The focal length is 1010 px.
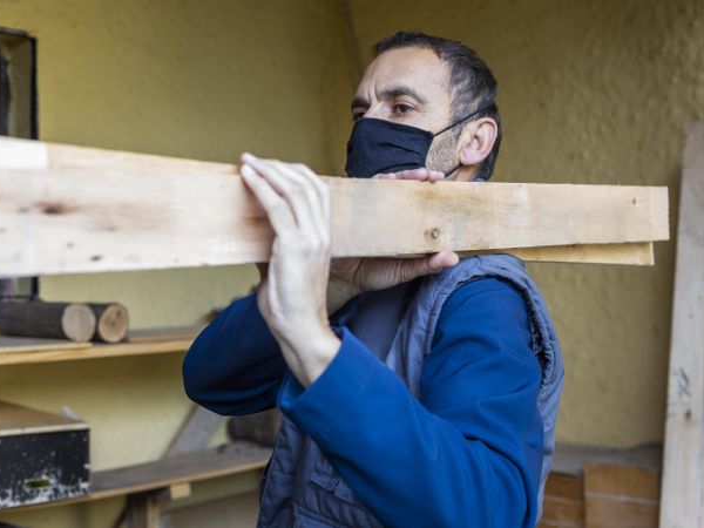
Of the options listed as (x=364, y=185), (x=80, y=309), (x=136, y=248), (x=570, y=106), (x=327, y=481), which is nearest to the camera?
(x=136, y=248)

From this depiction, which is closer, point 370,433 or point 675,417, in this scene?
point 370,433

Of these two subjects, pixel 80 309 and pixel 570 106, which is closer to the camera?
pixel 80 309

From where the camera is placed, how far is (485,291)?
1.32 m

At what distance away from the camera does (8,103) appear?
11.0 feet

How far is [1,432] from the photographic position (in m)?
2.78

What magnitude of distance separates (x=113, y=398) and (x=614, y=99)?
2094 mm

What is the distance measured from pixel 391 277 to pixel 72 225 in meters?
0.55

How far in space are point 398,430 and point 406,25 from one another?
3439 mm

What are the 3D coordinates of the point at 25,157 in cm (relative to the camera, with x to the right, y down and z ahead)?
(-28, -9, 85)

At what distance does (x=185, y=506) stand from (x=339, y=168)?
63.0 inches

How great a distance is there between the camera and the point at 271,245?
100cm

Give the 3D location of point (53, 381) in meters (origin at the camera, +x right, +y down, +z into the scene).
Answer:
(-1.03, 0.41, 3.46)

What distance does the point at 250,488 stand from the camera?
166 inches

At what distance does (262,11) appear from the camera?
4.14 metres

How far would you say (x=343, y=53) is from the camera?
177 inches

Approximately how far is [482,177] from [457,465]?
2.27 ft

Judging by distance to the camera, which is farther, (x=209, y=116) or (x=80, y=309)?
(x=209, y=116)

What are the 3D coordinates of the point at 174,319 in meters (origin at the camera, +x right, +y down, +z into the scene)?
(-0.68, 0.21, 3.86)

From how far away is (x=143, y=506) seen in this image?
11.7ft

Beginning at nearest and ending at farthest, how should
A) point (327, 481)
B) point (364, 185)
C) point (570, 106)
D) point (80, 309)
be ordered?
1. point (364, 185)
2. point (327, 481)
3. point (80, 309)
4. point (570, 106)

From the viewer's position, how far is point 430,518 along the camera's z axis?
1.03 m

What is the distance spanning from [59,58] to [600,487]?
2.29 meters
